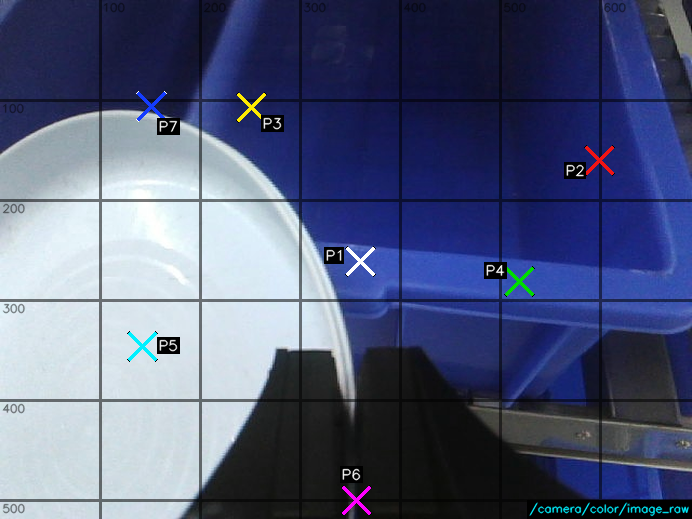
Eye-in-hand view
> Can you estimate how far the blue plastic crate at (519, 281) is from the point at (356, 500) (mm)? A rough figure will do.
135 mm
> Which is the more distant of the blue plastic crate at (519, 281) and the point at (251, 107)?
The point at (251, 107)
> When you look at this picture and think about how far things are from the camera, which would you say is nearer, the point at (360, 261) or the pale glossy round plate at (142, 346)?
The pale glossy round plate at (142, 346)
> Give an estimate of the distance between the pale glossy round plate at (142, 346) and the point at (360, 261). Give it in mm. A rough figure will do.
83 mm
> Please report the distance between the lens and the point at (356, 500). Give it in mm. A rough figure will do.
75 mm
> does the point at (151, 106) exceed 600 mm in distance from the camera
No
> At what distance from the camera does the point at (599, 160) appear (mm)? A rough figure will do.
265 mm
